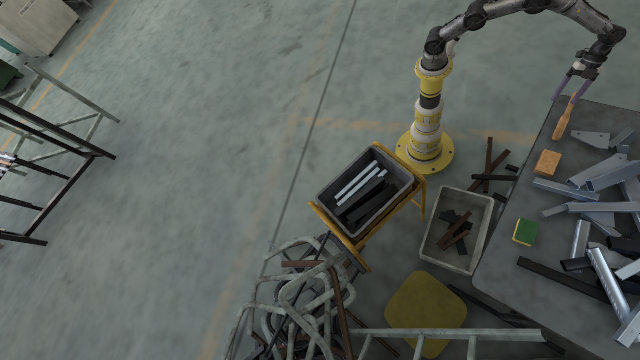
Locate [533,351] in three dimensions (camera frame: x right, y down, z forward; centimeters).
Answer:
(116.1, 93.2, 146.4)

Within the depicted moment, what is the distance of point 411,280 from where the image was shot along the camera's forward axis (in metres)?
1.75

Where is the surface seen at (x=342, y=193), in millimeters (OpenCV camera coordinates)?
(120, 72, 1436)

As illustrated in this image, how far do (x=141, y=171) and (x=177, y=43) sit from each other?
2.01m

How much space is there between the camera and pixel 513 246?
107.0 cm

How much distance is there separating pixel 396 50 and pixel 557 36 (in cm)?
125.9

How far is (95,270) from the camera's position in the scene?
254.7 centimetres

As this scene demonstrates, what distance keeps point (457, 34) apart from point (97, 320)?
330.4 cm

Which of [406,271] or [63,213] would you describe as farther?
[63,213]

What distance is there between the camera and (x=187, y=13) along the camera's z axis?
403.7 centimetres

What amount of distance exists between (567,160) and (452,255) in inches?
33.94

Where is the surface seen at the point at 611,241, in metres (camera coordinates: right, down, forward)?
(0.998, 0.211, 0.922)

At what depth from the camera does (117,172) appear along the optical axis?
3.03m

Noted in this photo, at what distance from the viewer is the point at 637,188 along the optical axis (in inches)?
39.36

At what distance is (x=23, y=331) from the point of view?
249.6cm

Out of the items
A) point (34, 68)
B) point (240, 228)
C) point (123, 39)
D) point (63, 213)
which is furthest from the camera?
point (123, 39)

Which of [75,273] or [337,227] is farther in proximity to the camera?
[75,273]

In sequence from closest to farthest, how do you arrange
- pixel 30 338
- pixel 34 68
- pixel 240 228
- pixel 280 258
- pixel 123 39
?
pixel 280 258 < pixel 240 228 < pixel 30 338 < pixel 34 68 < pixel 123 39

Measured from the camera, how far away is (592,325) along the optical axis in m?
0.92

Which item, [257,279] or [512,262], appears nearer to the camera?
[512,262]

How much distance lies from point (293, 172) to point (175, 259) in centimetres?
127.6

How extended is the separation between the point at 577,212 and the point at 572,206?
0.03m

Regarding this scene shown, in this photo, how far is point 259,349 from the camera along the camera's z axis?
68.71 inches
